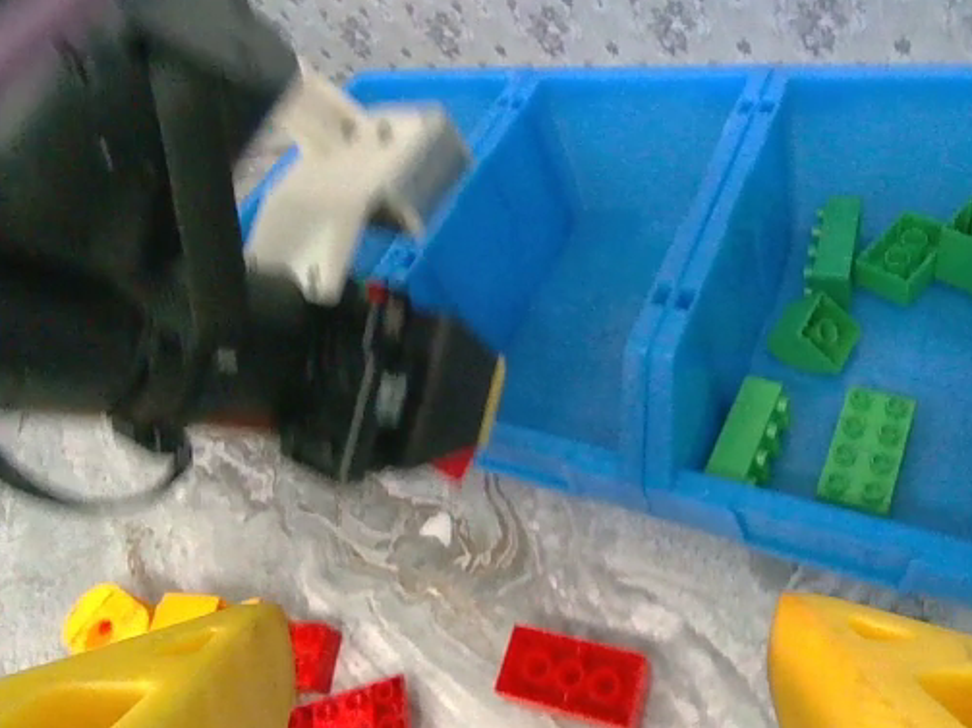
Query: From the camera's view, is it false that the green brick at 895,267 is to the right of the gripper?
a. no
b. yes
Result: a
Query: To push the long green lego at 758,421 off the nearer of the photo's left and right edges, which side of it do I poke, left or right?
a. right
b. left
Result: b
